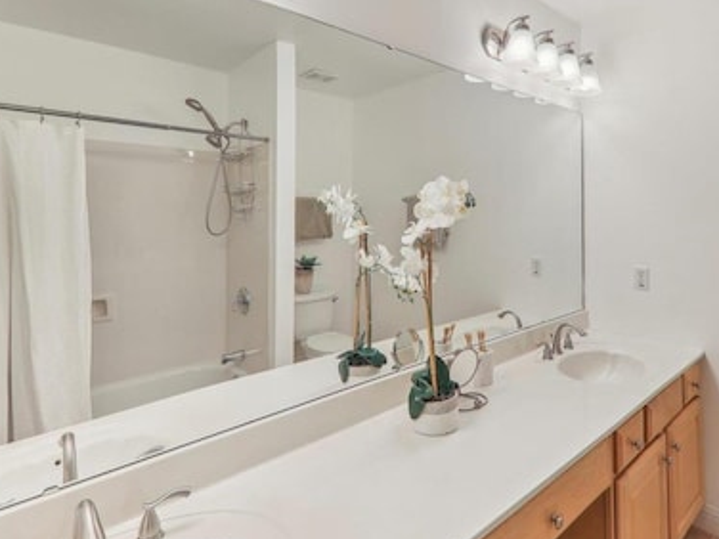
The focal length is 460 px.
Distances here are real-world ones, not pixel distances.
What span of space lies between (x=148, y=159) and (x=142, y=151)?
0.02 metres

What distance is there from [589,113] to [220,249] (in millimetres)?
1951

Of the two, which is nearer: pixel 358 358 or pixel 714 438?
pixel 358 358

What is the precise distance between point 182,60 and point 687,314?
2.16 m

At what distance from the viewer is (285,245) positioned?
1311mm

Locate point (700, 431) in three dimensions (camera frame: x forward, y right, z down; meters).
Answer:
(1.87, 1.50, 0.70)

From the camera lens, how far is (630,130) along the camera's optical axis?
199 cm

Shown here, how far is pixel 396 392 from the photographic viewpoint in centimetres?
148

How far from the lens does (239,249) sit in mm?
1219

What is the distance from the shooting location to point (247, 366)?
1251mm

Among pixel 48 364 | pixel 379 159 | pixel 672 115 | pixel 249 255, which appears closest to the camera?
pixel 48 364

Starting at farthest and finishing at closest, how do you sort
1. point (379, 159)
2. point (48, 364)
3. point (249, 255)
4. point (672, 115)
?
point (672, 115), point (379, 159), point (249, 255), point (48, 364)

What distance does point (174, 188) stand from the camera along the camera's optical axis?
1116 mm

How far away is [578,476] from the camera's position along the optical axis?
3.85 feet

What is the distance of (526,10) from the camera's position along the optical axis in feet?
6.18

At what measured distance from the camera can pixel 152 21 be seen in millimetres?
1053

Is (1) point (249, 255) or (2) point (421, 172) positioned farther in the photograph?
(2) point (421, 172)

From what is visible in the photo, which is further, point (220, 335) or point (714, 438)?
point (714, 438)

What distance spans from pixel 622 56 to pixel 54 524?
8.45 ft

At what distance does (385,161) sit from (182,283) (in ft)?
2.33

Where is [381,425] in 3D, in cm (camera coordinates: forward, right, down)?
(137, 8, 44)

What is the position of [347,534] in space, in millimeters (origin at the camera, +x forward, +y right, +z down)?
(920, -10, 483)

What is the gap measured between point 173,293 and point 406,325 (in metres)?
0.74
